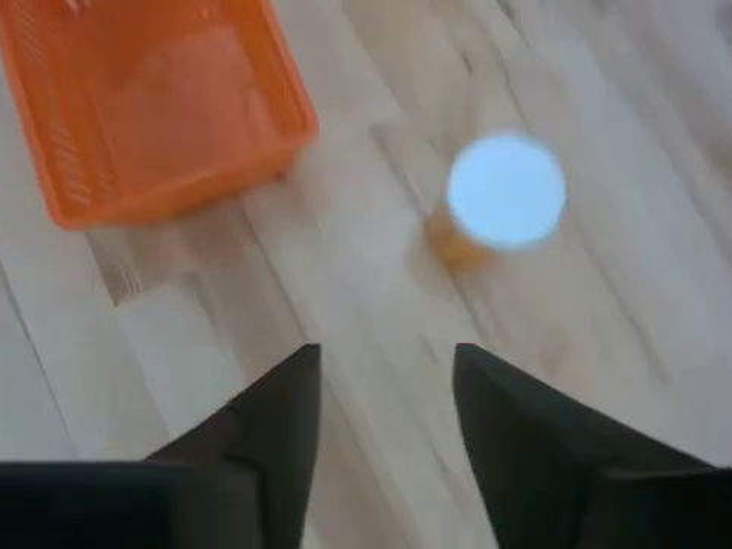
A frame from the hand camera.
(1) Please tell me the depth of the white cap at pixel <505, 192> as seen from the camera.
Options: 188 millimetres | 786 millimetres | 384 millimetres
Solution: 188 millimetres
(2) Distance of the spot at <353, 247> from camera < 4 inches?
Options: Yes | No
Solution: No
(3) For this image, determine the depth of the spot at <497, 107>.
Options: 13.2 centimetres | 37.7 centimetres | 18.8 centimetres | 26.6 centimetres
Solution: 26.6 centimetres
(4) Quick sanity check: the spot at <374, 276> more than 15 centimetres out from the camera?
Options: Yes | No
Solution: Yes
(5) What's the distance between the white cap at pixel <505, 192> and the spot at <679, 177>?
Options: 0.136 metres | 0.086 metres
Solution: 0.136 metres
